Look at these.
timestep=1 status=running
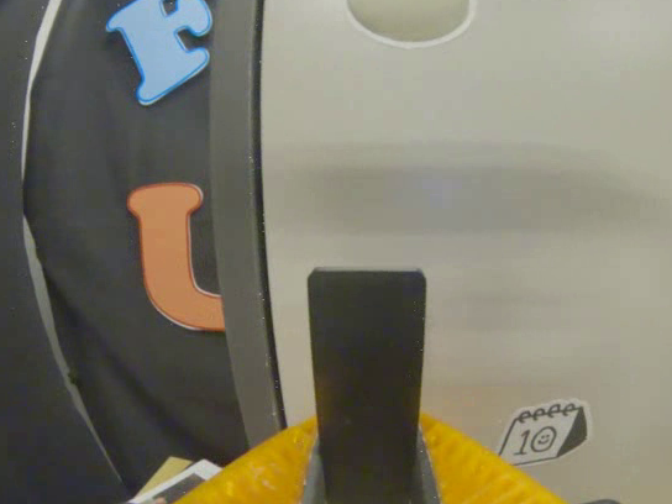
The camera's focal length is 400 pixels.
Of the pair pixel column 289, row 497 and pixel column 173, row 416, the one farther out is pixel column 173, row 416.
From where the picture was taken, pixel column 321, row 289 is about 0.10 m away.
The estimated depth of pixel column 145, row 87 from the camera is 0.71 m.
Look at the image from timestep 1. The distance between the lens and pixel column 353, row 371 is 0.11 m.
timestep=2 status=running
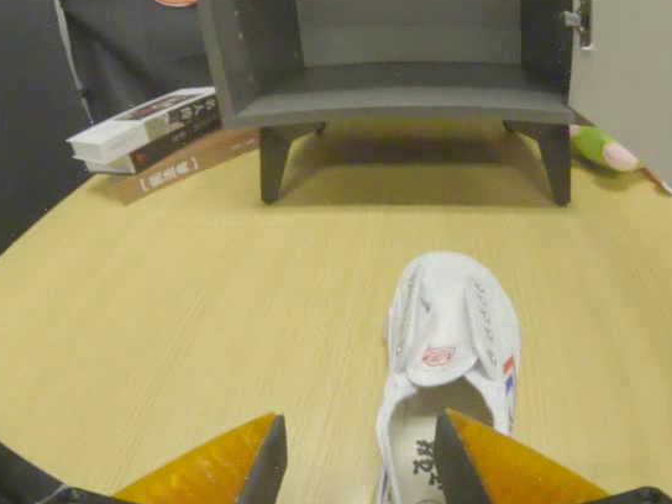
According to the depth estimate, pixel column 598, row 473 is 0.16 m from the camera.
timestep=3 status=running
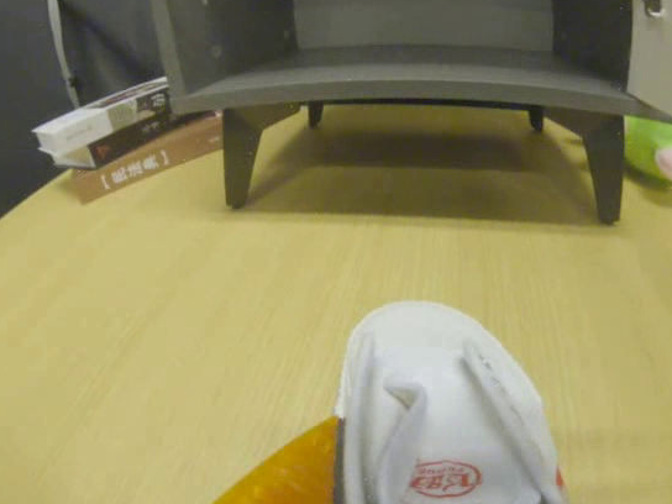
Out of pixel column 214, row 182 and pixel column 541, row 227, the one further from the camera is pixel column 214, row 182.
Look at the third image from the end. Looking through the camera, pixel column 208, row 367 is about 0.71 m away.
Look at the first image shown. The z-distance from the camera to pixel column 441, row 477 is 0.09 m.
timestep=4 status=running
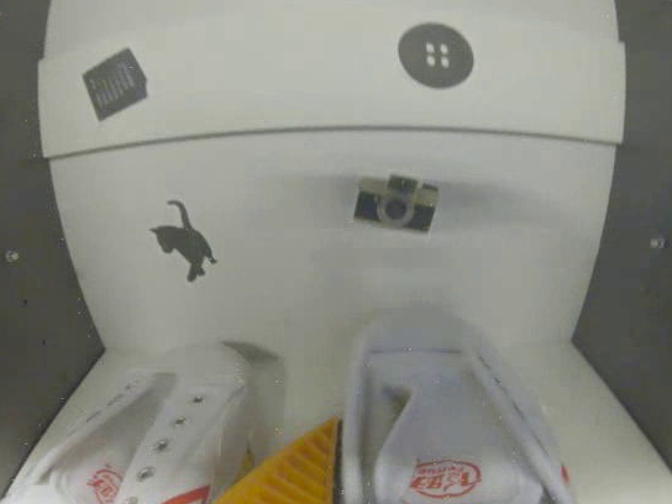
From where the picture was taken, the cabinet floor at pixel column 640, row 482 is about 0.13 m away.
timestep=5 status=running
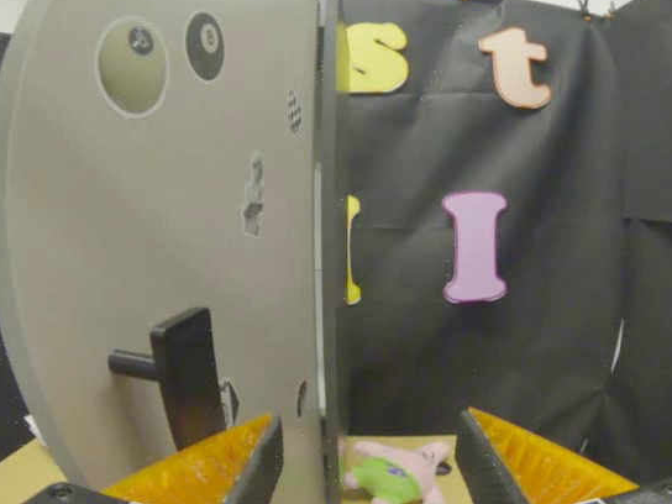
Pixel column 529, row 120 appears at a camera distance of 0.84 m.
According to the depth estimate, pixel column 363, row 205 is 0.91 m from the camera.
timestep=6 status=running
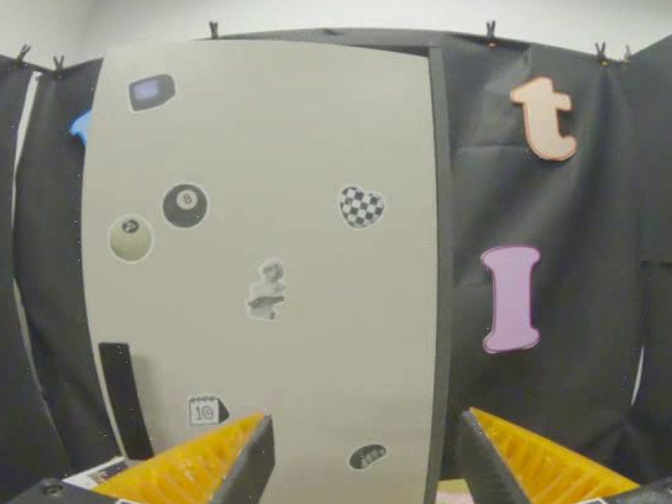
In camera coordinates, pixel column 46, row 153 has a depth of 0.87 m.
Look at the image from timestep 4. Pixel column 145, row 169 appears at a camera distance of 0.20 m.
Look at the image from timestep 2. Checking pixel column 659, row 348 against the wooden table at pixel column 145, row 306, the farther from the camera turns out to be the wooden table at pixel column 145, row 306.
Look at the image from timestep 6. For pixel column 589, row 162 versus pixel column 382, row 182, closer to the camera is pixel column 382, row 182.
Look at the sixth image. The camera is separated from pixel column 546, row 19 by 0.91 m.
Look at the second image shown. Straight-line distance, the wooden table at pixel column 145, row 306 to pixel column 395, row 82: 0.38 m.
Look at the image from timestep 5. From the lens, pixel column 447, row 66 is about 0.86 m away.
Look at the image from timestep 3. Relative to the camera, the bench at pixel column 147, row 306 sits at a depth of 0.27 m.
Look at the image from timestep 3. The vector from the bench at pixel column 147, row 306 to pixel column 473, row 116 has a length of 0.53 m.
